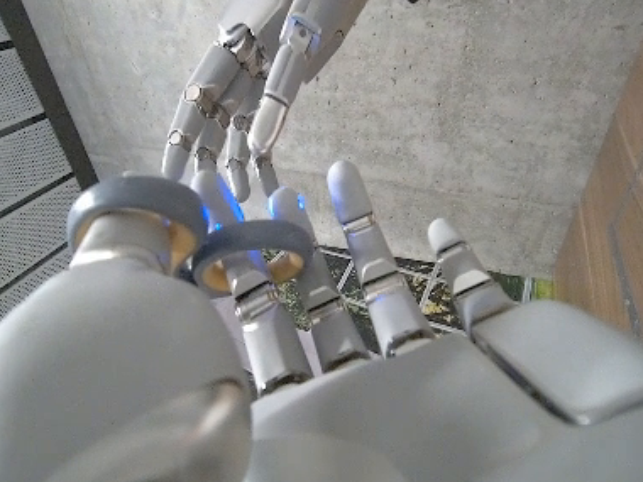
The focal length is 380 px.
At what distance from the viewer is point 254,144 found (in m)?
0.23

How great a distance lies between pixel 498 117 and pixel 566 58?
0.13m

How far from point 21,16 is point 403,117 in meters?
1.20

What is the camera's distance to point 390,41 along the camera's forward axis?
2.638 feet

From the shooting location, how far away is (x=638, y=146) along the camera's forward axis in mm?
581

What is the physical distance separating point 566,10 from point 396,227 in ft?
1.67

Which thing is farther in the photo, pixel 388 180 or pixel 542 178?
pixel 388 180

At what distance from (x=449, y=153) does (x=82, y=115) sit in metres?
1.20

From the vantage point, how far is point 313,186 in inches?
41.53

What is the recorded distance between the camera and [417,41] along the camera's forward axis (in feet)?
2.58

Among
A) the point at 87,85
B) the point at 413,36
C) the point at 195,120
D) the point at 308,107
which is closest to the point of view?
the point at 195,120

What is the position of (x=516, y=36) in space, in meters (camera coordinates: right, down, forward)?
(0.350, -0.337, 0.726)

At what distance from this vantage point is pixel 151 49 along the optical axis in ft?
3.40

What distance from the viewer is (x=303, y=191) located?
3.531 feet

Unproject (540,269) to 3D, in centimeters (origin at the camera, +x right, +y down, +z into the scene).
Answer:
(51.5, 6.5, 91.9)

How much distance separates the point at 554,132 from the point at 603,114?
7.6cm

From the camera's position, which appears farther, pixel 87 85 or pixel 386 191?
pixel 87 85

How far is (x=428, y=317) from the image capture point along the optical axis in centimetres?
83.7

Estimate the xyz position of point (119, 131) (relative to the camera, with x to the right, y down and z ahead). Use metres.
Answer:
(-0.680, -0.337, 1.247)

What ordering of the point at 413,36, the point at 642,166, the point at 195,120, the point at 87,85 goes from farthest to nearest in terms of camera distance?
1. the point at 87,85
2. the point at 413,36
3. the point at 642,166
4. the point at 195,120

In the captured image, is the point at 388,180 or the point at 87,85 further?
the point at 87,85

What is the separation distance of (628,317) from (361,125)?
0.62 meters

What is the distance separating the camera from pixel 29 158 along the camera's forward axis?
1.21 meters
